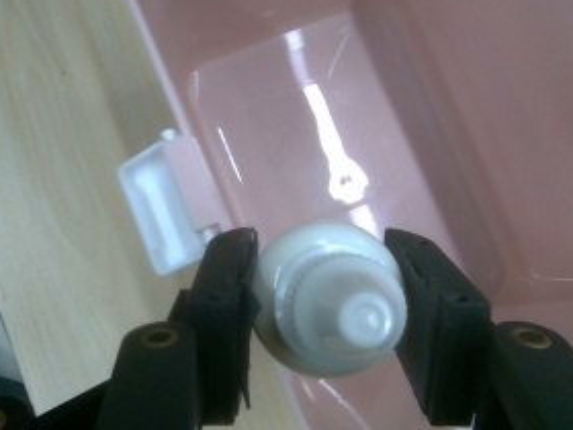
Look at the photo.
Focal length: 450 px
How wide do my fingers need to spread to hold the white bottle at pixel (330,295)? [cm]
2.7cm
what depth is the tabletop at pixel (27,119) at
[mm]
273mm
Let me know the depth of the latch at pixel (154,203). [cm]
16.7cm
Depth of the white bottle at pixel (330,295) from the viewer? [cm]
7.5cm
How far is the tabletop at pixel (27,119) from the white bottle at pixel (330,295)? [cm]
26.8cm
